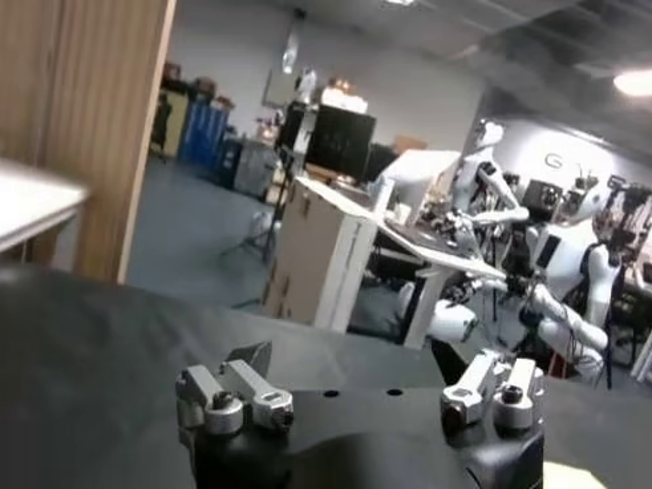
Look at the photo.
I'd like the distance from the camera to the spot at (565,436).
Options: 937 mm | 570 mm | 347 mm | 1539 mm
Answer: 570 mm
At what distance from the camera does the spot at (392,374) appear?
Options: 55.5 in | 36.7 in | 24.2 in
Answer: 24.2 in
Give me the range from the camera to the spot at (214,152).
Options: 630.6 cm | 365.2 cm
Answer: 630.6 cm
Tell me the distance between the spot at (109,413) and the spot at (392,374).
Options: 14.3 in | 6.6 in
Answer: 14.3 in
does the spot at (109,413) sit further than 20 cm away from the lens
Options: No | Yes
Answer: Yes
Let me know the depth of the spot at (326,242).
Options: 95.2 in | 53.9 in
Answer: 53.9 in
